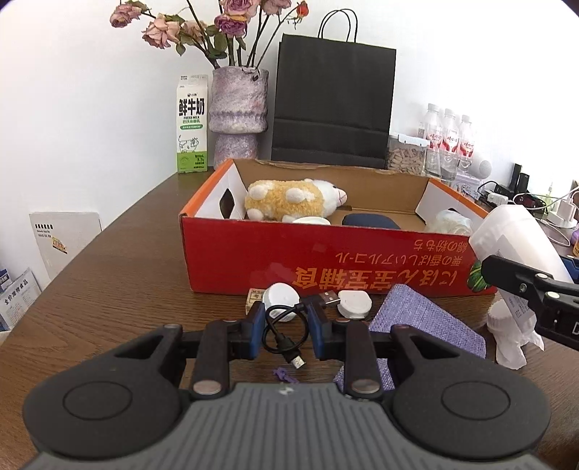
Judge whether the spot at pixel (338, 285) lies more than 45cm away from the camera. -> No
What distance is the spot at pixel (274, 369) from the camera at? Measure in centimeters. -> About 16.1cm
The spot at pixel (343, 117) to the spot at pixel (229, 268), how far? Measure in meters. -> About 0.461m
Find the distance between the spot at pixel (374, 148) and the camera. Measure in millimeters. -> About 553mm
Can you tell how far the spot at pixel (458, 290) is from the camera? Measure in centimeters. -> About 23.0cm
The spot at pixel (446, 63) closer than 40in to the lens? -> Yes
